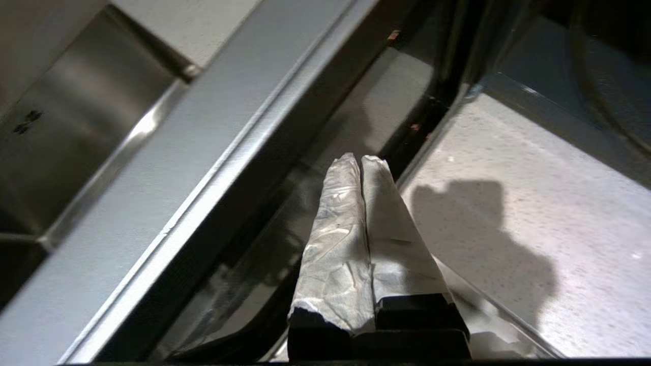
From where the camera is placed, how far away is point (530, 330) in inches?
11.48

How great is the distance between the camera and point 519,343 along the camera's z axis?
0.957 ft

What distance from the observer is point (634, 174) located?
11.72 inches

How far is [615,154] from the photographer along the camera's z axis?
29.5 cm

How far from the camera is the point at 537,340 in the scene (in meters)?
0.290
